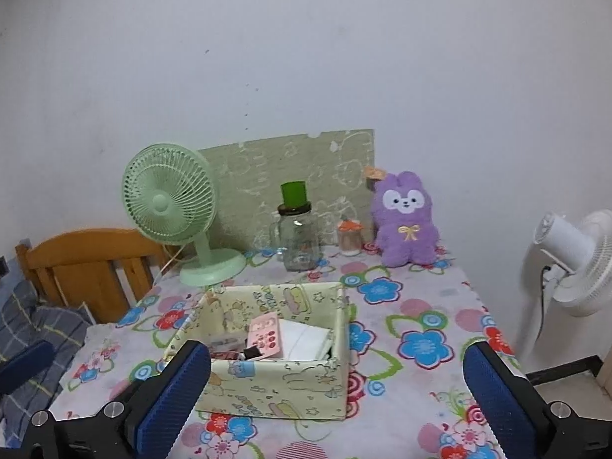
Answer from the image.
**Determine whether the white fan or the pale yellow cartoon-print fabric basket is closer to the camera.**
The pale yellow cartoon-print fabric basket.

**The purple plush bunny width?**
I'd put it at 4.8 inches.

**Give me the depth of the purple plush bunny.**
Roughly 24.4 inches.

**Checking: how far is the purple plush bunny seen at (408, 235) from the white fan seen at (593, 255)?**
Straight line: 18.7 inches.

